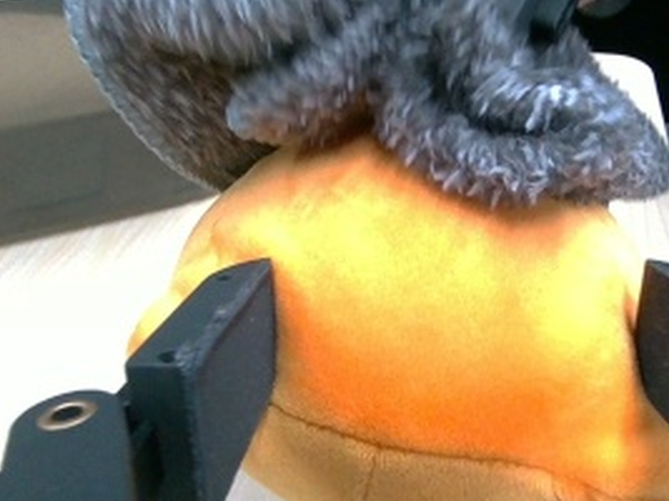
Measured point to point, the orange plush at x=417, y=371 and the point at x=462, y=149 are 4.0 centimetres apart.
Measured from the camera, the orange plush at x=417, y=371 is 8.6 centimetres away.
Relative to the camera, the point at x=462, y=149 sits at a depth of 9.5 centimetres.
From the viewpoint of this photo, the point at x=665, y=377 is 7.6 centimetres away.
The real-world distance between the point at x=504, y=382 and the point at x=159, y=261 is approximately 22.6 centimetres.
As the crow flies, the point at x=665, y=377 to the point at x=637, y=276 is 2.2 centimetres.
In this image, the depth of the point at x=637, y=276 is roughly 9.2 centimetres.
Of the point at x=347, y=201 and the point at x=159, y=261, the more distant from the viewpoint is the point at x=159, y=261.
